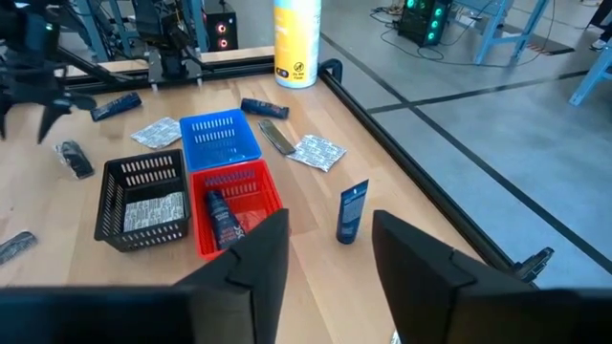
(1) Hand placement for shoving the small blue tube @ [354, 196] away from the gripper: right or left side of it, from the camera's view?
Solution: Left
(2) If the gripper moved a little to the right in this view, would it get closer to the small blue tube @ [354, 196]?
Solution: Yes
